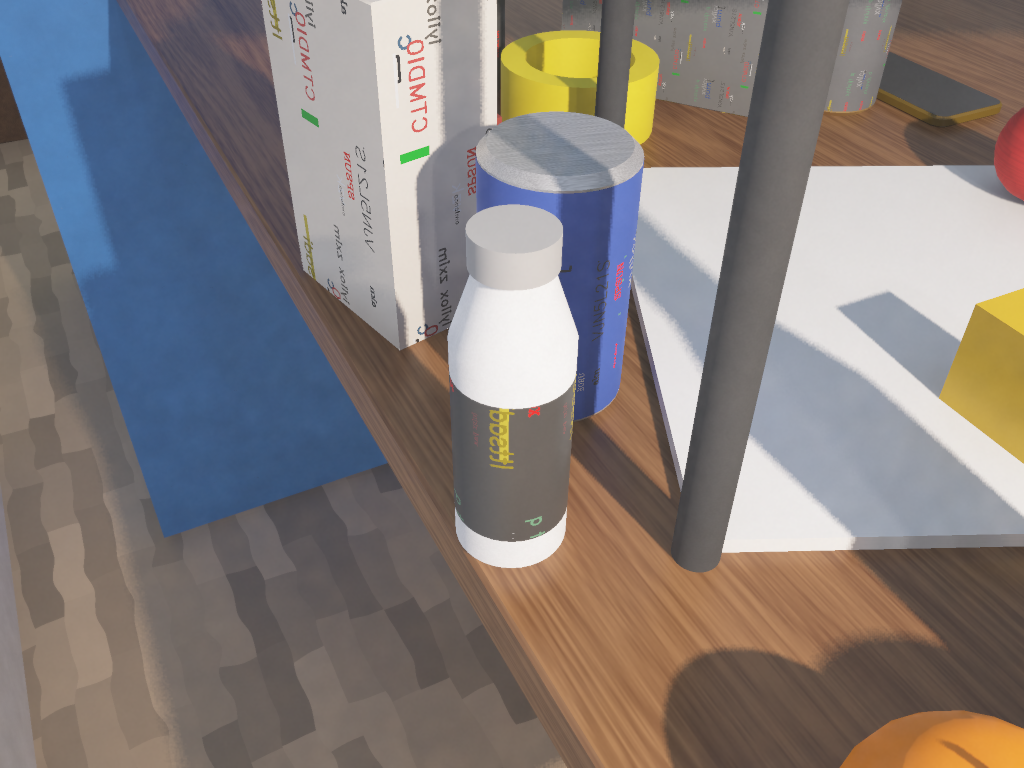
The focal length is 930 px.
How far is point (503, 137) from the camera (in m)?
0.365
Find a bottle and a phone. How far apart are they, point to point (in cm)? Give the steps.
Bottle: at (512, 388), depth ≈ 29.8 cm
Phone: at (932, 94), depth ≈ 69.6 cm
Offset across the image ≈ 38.3 cm
Depth offset = 69.6 − 29.8 = 39.8 cm
Total distance = √(offset across the image² + depth offset²) = √(38.3² + 39.8²) = 55.2 cm
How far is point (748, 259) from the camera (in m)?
0.267
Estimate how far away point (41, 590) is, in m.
1.355
